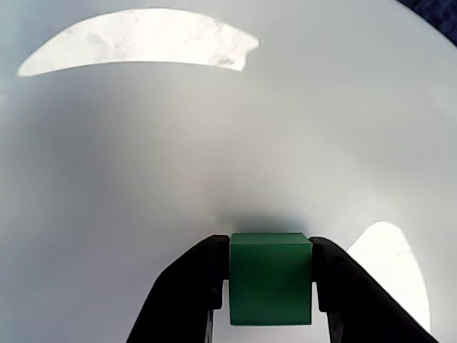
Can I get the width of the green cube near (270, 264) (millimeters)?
24

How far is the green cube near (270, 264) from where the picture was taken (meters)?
0.111

